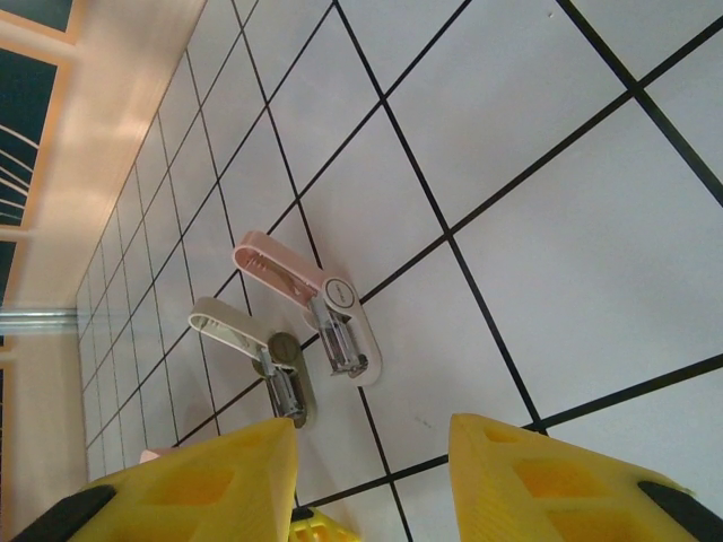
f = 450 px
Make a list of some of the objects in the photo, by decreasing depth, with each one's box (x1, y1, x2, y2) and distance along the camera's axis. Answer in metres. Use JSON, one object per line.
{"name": "beige folding device", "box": [189, 297, 315, 428], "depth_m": 0.304}
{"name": "pink folding device", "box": [234, 231, 382, 386], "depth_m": 0.264}
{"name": "pink object", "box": [233, 231, 330, 309], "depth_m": 0.259}

